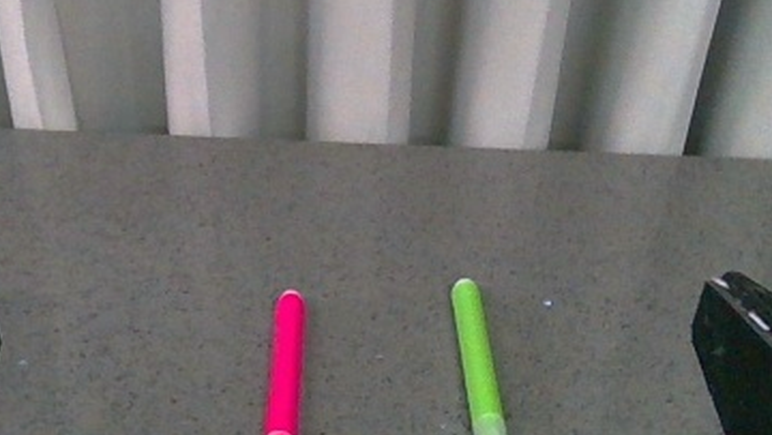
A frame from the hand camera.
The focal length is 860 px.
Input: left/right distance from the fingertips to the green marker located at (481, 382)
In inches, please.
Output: right 4.0
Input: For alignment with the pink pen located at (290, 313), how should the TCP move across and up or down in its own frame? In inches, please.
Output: right 0.3 and down 10.4
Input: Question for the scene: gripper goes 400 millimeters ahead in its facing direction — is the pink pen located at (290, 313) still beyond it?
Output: no
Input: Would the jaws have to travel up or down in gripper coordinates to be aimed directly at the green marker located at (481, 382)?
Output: down
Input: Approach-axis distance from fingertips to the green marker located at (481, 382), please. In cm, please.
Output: 22.1
